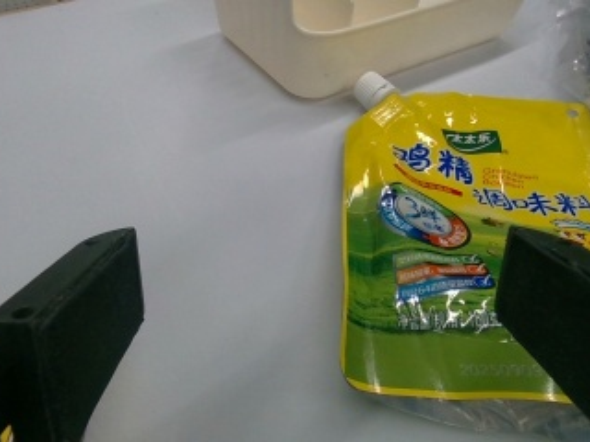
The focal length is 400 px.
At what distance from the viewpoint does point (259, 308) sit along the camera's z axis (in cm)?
16.5

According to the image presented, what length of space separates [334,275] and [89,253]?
0.117 metres

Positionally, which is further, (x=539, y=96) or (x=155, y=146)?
(x=539, y=96)

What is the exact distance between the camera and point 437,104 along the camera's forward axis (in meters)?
0.252

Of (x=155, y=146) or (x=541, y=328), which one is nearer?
(x=541, y=328)

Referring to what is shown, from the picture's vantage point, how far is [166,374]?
144 mm

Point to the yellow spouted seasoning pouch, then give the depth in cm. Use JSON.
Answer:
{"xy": [474, 240], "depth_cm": 16.6}

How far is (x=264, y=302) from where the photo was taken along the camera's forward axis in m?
0.167

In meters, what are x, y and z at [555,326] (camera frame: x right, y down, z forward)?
(0.050, 0.020, 0.079)

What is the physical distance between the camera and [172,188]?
206 millimetres

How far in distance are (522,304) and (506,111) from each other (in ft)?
0.661

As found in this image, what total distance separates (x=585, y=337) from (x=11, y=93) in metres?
0.320

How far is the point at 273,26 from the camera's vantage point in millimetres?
234

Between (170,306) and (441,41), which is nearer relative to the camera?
(170,306)

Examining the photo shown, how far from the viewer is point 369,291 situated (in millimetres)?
148

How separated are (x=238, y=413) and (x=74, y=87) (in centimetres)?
24.0

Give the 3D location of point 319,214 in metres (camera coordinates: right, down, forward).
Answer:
(0.012, -0.003, 0.200)

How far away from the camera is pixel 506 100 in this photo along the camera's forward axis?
0.258 metres
